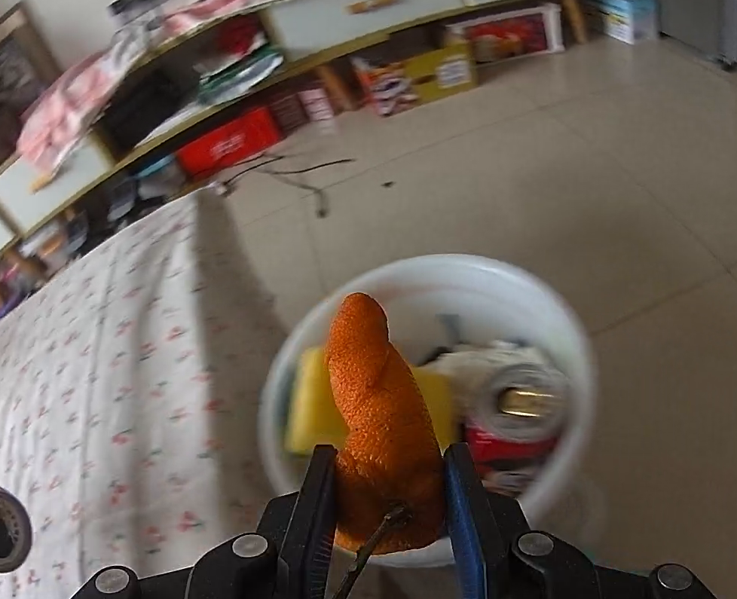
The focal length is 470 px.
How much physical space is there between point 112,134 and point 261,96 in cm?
42.4

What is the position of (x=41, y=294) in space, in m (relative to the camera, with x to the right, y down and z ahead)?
(-0.396, -0.015, 0.463)

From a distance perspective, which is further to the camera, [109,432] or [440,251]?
[440,251]

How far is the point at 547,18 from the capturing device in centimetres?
108.7

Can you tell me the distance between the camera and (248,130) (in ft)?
3.874

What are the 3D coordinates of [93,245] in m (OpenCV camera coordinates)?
(-0.760, -0.164, 1.123)

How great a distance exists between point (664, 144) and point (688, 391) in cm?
56.7

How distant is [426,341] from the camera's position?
34.4cm

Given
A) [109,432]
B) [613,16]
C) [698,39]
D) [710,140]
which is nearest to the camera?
[109,432]

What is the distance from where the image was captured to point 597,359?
0.534 meters

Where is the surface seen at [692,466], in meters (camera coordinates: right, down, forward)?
(0.363, 0.180, 0.403)

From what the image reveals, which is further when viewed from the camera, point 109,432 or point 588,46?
point 588,46

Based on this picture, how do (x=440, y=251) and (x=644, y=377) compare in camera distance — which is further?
(x=440, y=251)

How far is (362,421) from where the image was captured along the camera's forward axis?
110mm

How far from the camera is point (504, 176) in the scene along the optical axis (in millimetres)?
824

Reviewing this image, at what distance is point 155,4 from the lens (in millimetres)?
973

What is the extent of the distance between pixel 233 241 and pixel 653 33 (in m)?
1.432

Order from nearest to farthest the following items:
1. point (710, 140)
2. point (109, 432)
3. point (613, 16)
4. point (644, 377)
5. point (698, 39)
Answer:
1. point (109, 432)
2. point (644, 377)
3. point (710, 140)
4. point (698, 39)
5. point (613, 16)

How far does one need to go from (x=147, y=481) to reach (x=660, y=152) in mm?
956

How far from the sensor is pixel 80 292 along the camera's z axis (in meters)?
0.419

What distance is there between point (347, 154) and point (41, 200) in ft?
2.858

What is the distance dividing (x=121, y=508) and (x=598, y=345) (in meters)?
0.550

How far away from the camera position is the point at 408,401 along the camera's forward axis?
11.3cm
